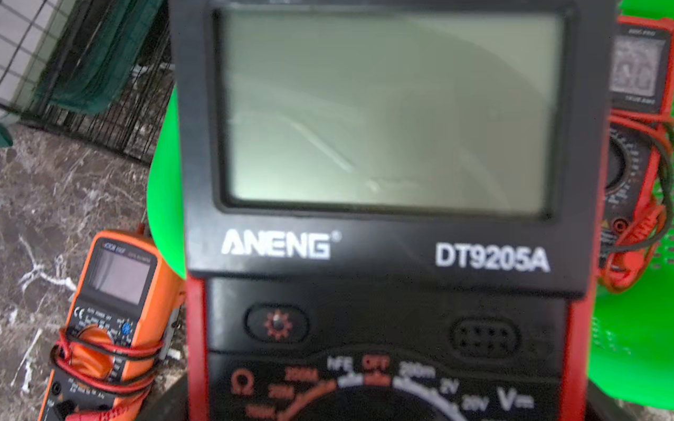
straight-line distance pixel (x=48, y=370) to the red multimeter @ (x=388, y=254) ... 461 millimetres.
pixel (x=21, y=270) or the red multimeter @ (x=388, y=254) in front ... The red multimeter @ (x=388, y=254).
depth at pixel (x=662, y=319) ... 187 millimetres.
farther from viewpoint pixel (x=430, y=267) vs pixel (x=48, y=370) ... Pixel (x=48, y=370).
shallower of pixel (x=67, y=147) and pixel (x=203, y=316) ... Pixel (x=203, y=316).
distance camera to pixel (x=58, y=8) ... 222 millimetres.
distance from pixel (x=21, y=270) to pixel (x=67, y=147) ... 129 millimetres.
